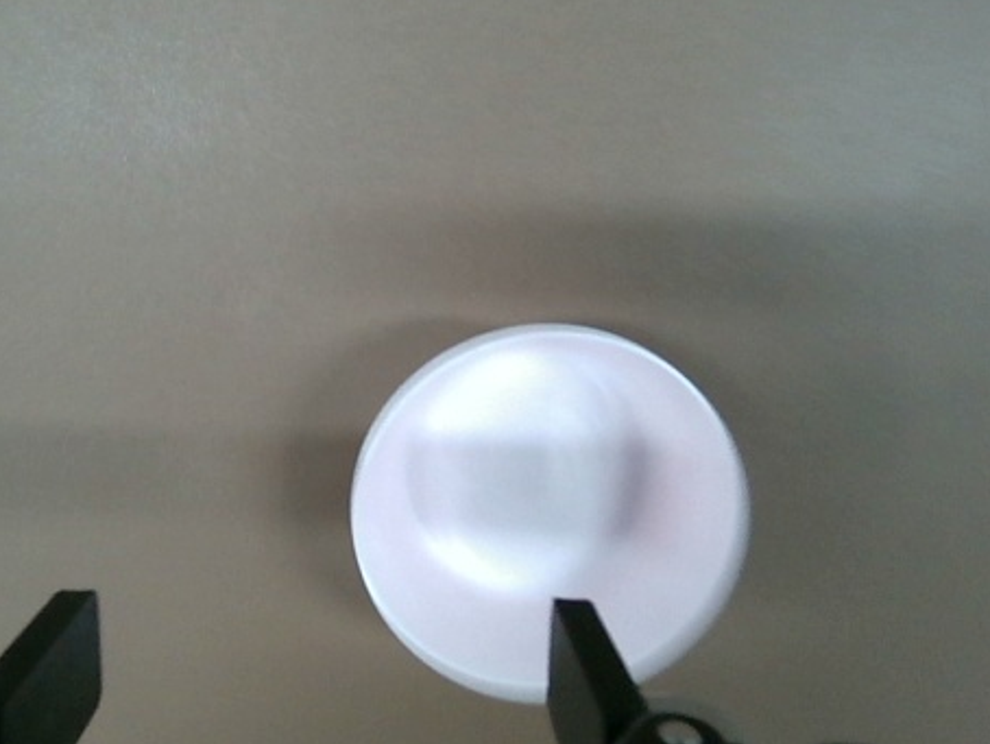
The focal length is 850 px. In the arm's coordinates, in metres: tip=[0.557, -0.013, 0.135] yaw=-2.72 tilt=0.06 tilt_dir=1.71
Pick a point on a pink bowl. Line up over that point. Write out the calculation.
Pink bowl: pixel (550, 505)
Going straight down, the gripper lands at: (354, 459)
Offset right in the picture ~ 0.067 m
Offset up in the picture ~ -0.017 m
Picture right, in the arm's axes = (cos(yaw), sin(yaw)) = (cos(-2.72), sin(-2.72)) = (-0.912, -0.409)
Picture up, in the arm's axes = (-sin(yaw), cos(yaw)) = (0.409, -0.912)
Move = offset right * picture right + offset up * picture up = 0.067 * (-0.912, -0.409) + (-0.017) * (0.409, -0.912) = (-0.068, -0.012) m
New position = tip + move = (0.557, -0.013) + (-0.068, -0.012) = (0.489, -0.025) m
Length of the move = sqrt((-0.068)**2 + (-0.012)**2) = 0.069 m
Lined up before the move (within 0.02 m)? 0.069 >= 0.02, so no
